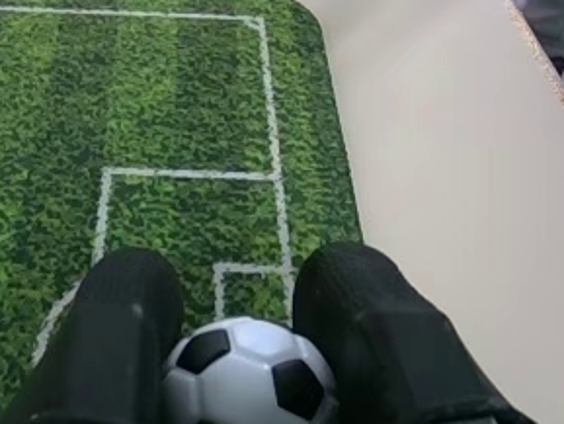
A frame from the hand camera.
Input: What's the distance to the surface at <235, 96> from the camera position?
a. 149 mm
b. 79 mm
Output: a.
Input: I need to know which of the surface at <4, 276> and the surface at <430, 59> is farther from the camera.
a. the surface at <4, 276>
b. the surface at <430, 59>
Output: b.
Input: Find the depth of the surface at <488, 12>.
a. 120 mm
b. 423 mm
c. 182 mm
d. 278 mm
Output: c.
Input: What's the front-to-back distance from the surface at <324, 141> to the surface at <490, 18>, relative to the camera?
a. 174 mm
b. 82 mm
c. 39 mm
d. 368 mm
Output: c.
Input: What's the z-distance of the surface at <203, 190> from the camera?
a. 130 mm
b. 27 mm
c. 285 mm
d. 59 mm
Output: a.
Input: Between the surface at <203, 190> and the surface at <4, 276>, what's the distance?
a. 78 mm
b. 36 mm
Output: b.
